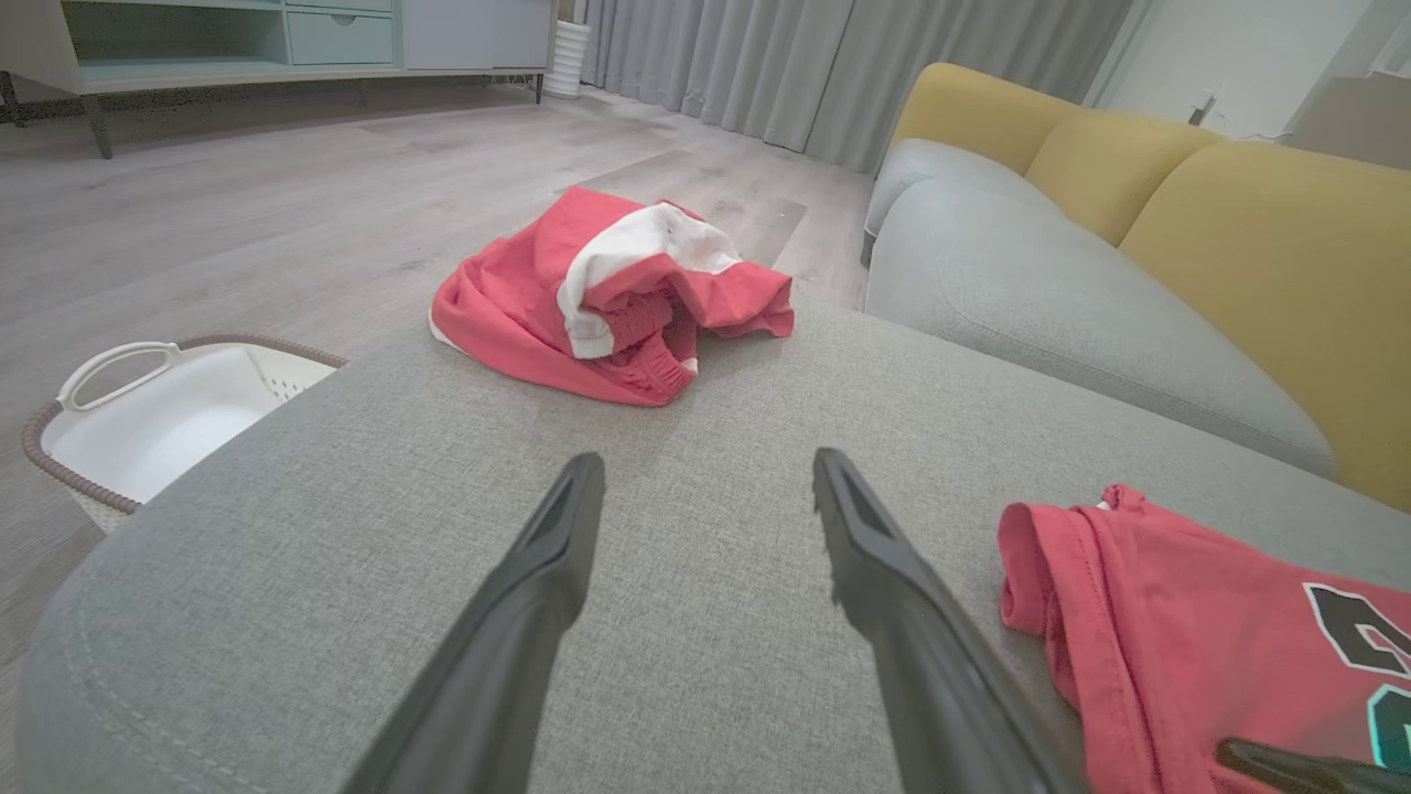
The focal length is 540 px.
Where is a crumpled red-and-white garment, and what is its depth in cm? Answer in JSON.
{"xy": [617, 298], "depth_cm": 23.7}
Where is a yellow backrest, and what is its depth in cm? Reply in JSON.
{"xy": [1268, 243], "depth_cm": 93.5}
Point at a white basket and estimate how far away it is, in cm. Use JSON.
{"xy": [167, 409], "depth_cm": 53.6}
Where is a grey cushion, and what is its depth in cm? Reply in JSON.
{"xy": [441, 497], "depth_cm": 22.1}
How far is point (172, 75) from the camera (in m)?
1.276
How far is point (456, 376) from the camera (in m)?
0.287
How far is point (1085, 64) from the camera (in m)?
2.955
